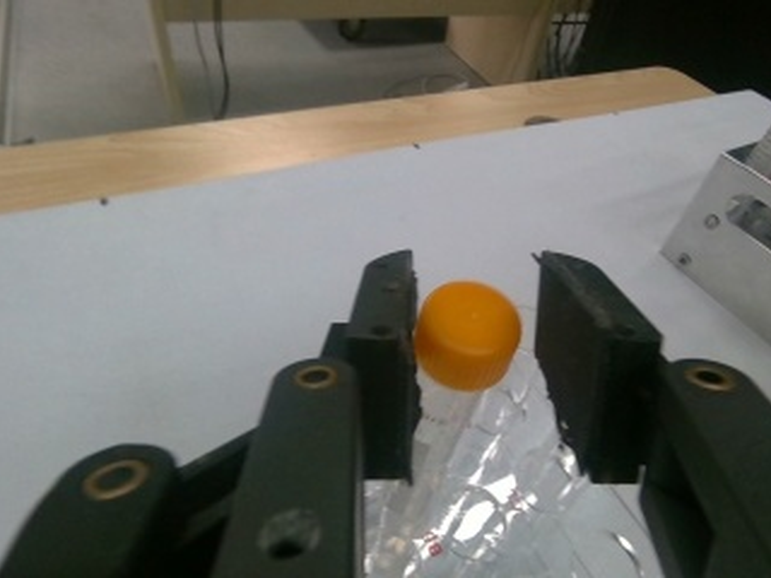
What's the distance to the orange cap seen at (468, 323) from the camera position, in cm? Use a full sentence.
Measured from the camera, the orange cap seen at (468, 323) is 9 cm away.
